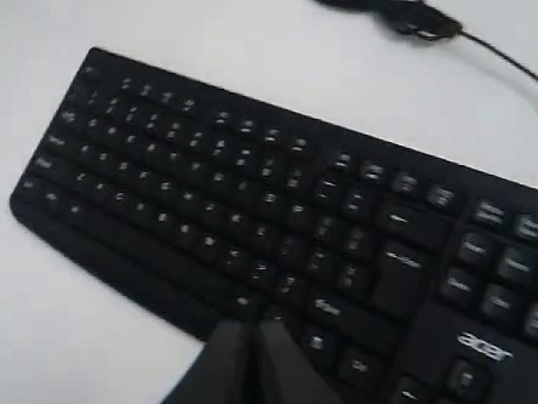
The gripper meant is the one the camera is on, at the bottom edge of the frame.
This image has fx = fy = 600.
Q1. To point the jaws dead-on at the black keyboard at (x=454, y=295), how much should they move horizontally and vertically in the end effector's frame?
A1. Right: 103 mm and down: 58 mm

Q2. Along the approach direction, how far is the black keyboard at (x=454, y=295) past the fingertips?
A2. 158 mm

